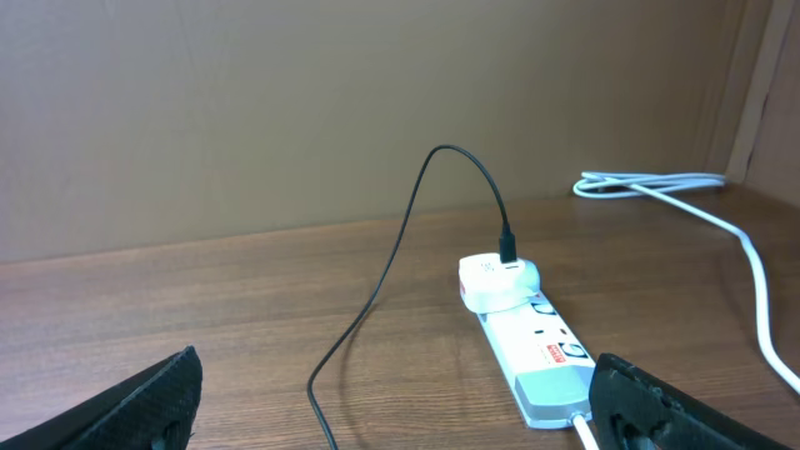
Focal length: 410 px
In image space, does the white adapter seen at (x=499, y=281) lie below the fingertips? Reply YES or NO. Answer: NO.
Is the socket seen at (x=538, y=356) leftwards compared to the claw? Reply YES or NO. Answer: NO.
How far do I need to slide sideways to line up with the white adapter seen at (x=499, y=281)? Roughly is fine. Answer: Right: 9 cm.
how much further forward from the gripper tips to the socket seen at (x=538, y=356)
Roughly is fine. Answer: Around 16 cm.
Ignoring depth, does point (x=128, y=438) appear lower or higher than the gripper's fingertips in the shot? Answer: Lower.
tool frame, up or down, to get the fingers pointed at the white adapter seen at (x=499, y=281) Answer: Down.
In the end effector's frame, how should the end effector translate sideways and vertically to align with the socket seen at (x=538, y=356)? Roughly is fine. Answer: Right: 11 cm, down: 15 cm.
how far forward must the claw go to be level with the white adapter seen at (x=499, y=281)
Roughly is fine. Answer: Around 23 cm.
